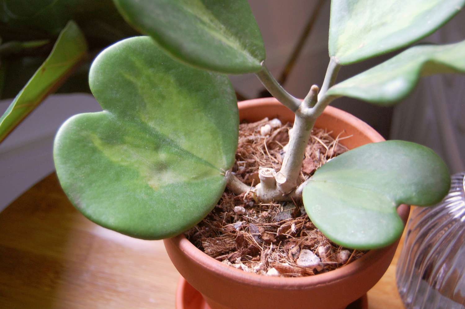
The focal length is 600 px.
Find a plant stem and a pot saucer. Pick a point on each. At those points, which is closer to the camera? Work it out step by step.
Plant stem: pixel (297, 144), depth: about 22.0 cm
Pot saucer: pixel (199, 303), depth: about 27.8 cm
Depths: 22.0 < 27.8
Closer: plant stem
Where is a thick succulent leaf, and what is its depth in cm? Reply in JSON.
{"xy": [148, 143], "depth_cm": 22.3}
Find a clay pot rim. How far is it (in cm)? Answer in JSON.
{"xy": [306, 280], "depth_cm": 20.1}
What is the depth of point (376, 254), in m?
0.207
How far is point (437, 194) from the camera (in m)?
0.196
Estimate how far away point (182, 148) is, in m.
0.227
